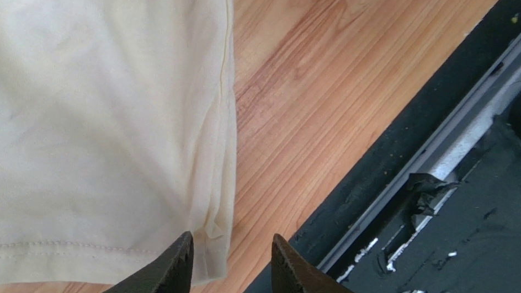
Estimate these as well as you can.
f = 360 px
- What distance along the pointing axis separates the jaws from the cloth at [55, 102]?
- 3.6 centimeters.
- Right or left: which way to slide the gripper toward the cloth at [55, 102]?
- Left.
